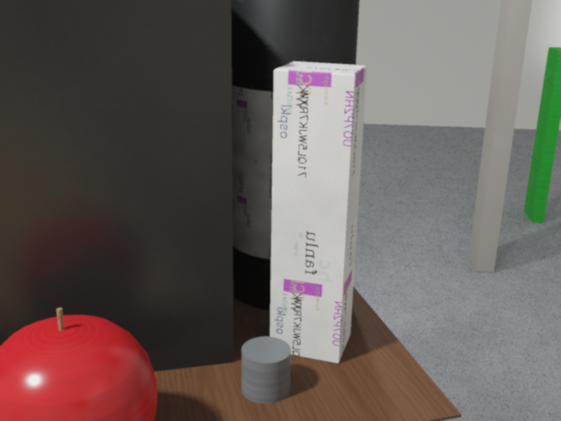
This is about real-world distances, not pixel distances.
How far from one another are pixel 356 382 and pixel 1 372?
199 millimetres

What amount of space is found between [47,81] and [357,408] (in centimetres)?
23.7

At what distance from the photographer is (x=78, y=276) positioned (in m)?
0.365

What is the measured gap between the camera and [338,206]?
0.374 meters

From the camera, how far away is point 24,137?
1.094 feet

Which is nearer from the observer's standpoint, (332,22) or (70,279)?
(70,279)

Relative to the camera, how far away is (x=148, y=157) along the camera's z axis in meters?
0.352

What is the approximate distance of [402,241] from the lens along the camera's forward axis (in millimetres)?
2823

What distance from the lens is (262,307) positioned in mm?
470

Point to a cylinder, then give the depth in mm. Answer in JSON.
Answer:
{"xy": [266, 370], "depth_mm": 361}

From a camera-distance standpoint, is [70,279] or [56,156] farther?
[70,279]

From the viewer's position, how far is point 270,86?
1.365 ft

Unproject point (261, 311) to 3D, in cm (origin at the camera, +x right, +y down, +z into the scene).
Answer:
(-1.3, 7.2, 46.8)

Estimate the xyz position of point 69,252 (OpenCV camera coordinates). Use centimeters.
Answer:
(-11.5, 2.3, 35.9)

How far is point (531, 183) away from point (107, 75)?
3.027m

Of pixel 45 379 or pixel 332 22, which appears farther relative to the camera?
pixel 332 22

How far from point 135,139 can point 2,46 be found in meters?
0.077

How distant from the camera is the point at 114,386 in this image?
282mm
